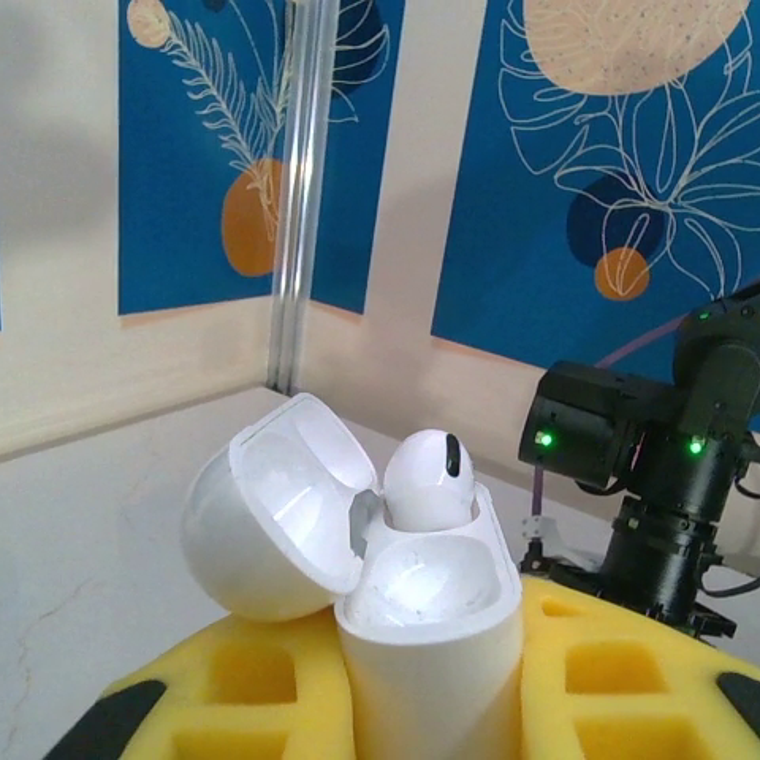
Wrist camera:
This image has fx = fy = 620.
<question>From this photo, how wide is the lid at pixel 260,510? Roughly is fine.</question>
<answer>approx. 2 cm</answer>
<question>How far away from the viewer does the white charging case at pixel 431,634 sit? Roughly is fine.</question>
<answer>approx. 6 cm</answer>
